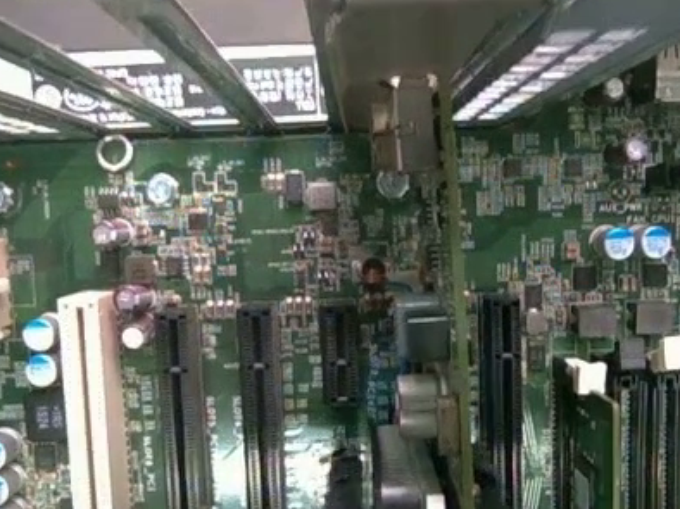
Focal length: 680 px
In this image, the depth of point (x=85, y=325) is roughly 16.3 cm.
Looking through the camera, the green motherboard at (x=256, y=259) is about 17.5 cm away.
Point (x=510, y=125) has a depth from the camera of 17.2 cm.
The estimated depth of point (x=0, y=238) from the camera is 17.4 cm.
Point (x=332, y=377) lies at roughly 16.8 cm from the camera.
